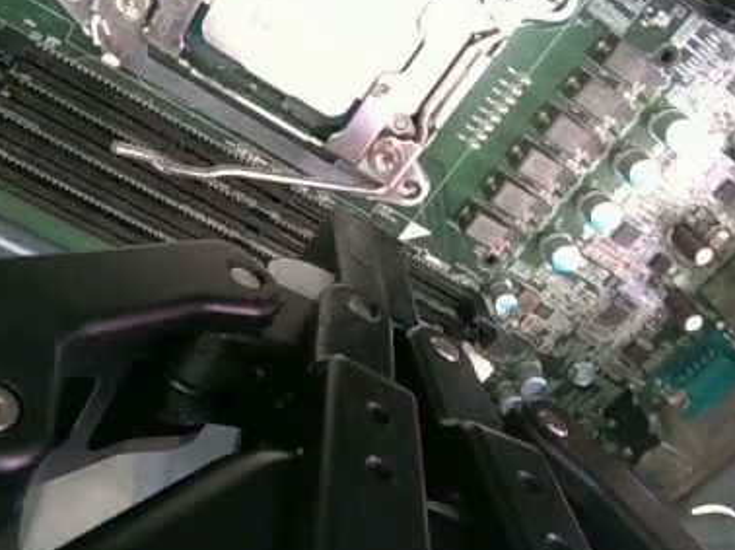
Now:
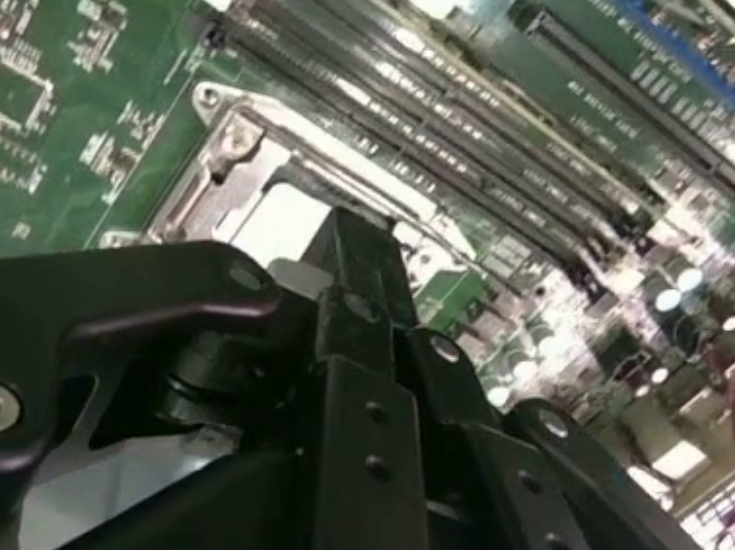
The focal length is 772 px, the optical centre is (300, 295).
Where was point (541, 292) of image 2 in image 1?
[669, 56]
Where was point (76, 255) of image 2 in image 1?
on the gripper
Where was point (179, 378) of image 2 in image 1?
on the gripper
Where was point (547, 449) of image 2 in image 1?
on the gripper
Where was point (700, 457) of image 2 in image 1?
out of view
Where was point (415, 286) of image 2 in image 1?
[494, 42]
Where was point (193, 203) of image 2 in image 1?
out of view
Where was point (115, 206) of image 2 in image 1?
out of view
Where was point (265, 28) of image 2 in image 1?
out of view
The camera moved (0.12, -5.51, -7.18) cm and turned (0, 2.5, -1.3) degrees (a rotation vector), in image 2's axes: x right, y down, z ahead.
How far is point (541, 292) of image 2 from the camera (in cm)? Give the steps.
Match in image 1: (669, 56)
Lens distortion: small
Without the rotation = (669, 56) rotated by (0, -2.5, 1.3) degrees = (634, 69)
Parallax in y = 69 - 292 = -223 px
Pixels from centre = 69 - 295 = -226 px
Depth = (focal length * move down - pixels from centre * move ahead) / parallax = (772 * (-5.51) - (-226) * (-7.18)) / (-223) = (-4253.72 - 1622.68) / (-223) = -5876.4 / (-223) = 26.4 cm
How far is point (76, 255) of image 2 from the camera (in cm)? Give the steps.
Match in image 1: it moves with the camera, so can't triangulate
Estimated depth ≈ 9.7 cm
